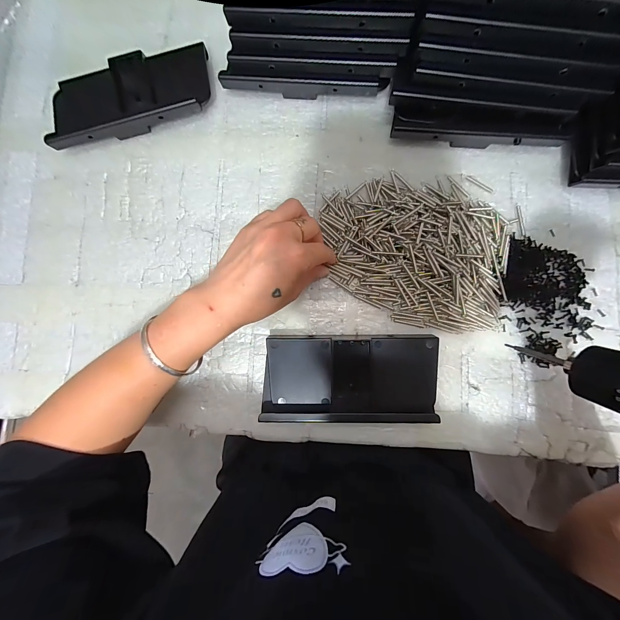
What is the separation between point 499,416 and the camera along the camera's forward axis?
0.278 m

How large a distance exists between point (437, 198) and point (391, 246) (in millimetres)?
75

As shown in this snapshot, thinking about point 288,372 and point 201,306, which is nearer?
point 201,306

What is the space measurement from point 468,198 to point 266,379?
0.283 metres

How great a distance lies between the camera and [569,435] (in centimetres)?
27.4

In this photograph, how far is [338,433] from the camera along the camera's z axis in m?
0.288

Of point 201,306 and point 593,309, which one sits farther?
point 593,309

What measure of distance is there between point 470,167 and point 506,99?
0.059m

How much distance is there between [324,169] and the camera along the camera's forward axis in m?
0.308

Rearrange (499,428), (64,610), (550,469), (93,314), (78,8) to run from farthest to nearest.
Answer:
(550,469)
(78,8)
(93,314)
(499,428)
(64,610)

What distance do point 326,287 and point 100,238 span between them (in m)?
0.256

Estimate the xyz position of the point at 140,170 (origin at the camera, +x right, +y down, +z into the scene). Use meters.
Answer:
(-0.193, -0.158, 0.320)

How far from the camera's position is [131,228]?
31.6 cm

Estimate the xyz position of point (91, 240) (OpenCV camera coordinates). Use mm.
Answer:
(-245, -78, 316)

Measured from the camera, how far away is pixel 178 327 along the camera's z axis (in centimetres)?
21.3

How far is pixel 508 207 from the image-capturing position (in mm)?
295

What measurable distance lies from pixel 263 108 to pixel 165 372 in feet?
0.986

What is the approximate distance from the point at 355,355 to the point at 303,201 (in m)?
0.173

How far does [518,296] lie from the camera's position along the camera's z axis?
0.285 meters

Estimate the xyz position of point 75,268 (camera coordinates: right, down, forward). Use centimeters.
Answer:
(-26.1, -4.6, 31.4)

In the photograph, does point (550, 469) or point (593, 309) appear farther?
point (550, 469)

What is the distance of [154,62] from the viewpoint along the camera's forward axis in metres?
0.309

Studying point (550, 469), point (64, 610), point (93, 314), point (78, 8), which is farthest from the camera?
point (550, 469)
